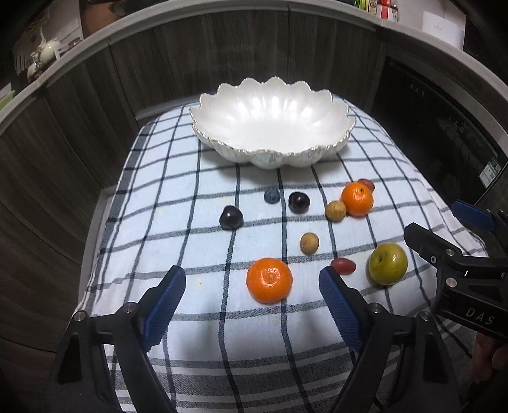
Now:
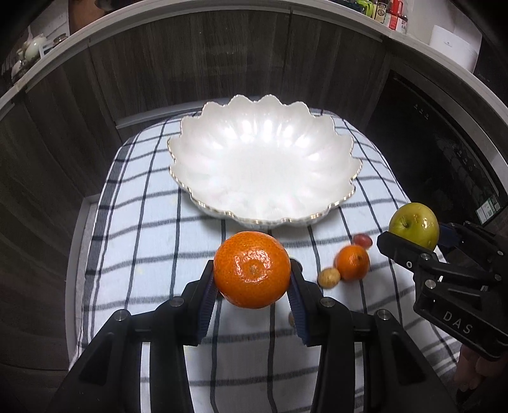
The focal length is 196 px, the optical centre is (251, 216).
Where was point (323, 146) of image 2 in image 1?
[324, 115]
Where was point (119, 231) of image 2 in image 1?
[143, 184]
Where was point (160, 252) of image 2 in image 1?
[181, 196]
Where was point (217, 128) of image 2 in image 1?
[230, 104]
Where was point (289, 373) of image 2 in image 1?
[304, 304]
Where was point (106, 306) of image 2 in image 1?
[123, 246]
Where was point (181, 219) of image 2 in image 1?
[200, 170]
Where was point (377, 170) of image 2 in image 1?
[376, 136]
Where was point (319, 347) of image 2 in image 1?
hidden
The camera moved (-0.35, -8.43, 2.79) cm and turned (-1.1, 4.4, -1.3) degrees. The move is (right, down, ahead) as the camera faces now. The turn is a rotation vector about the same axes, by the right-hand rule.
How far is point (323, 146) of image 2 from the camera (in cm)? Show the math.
Match in image 1: (324, 115)
Lens distortion: too large to triangulate
Depth by eye ≈ 31.8 cm
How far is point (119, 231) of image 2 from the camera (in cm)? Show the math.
Match in image 1: (143, 184)
Lens distortion: too large to triangulate
Depth by eye ≈ 24.2 cm
